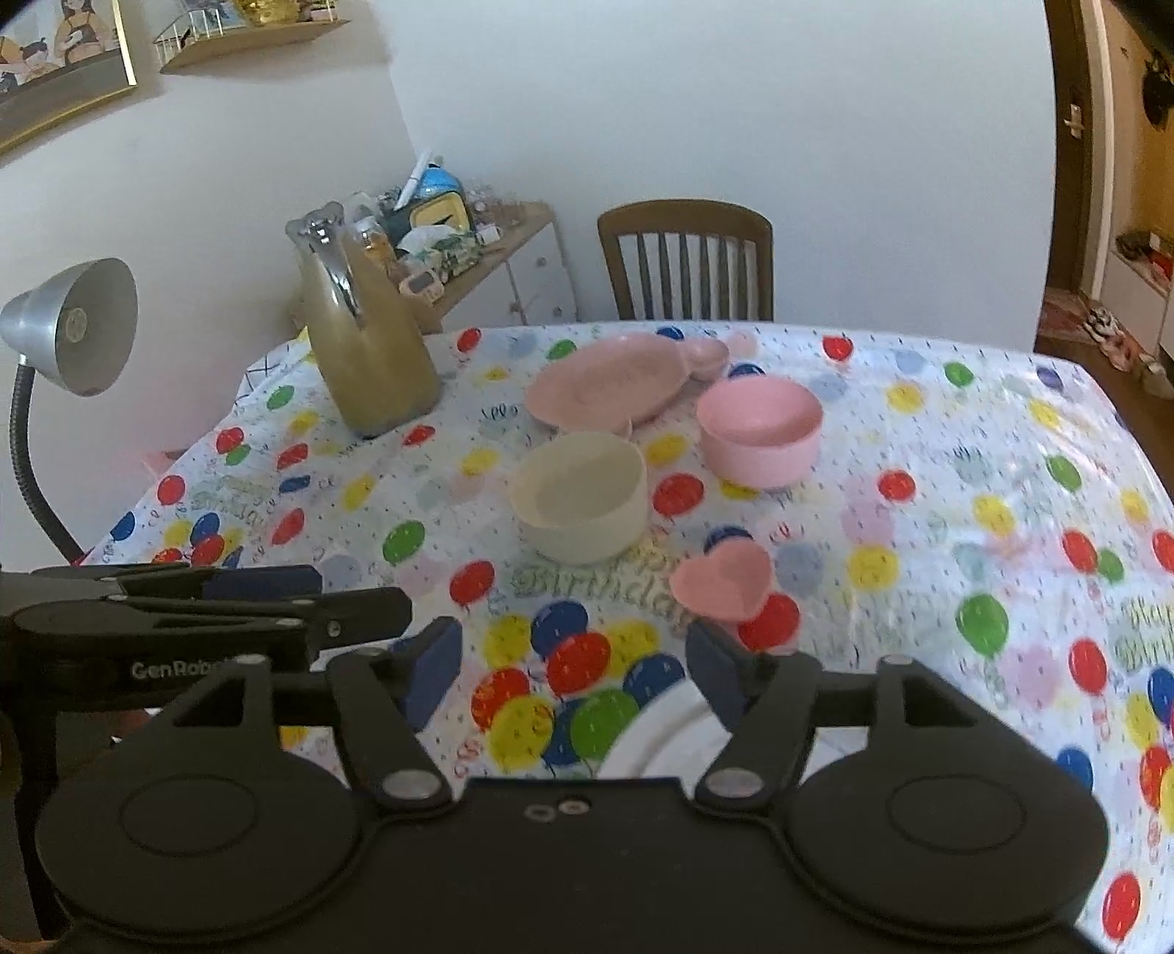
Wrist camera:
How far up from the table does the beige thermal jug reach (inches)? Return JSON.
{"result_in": 10.5}
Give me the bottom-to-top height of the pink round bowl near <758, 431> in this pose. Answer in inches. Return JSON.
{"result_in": 2.1}
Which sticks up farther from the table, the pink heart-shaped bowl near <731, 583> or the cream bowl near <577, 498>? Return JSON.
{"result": "cream bowl"}
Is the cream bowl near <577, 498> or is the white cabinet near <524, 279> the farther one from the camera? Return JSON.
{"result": "white cabinet"}
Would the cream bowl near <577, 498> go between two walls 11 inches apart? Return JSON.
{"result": true}
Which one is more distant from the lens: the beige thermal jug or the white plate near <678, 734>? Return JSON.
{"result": "beige thermal jug"}
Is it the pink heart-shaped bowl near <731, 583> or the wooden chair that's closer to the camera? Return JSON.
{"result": "pink heart-shaped bowl"}
